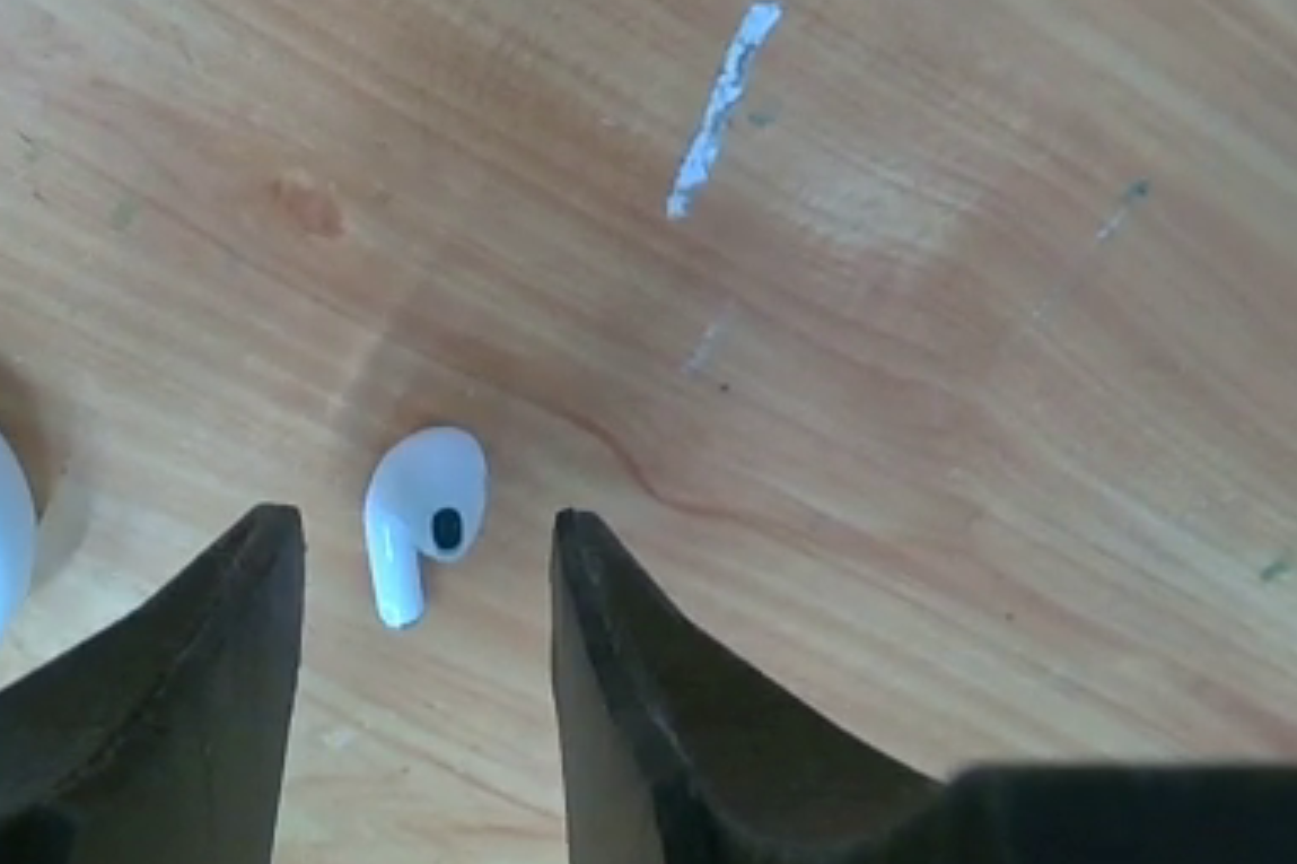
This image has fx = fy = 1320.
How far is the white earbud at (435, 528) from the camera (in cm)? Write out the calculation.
Physical span ≈ 1.4 cm
Edges: (367, 528), (479, 528)
Apparent span = 479 - 367 = 112 px
Depth = focal length × physical span / apparent span = 1320 × 1.4 / 112 = 16.5 cm
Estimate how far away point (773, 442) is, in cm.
16.9
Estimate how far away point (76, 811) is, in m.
0.067
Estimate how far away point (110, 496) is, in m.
0.171
